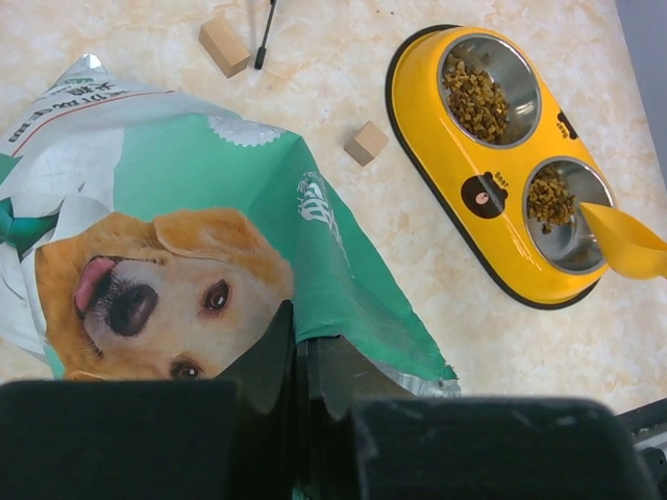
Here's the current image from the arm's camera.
Compared with the point at (478, 356), is the point at (556, 460) farther from the camera?
no
Are the camera and the point at (437, 33) separated by more than 930 millimetres?
no
Distance of the point at (541, 25) relative to the point at (437, 33)? (in mm)
197
Depth reading at the point at (286, 366)? (in mm)
89
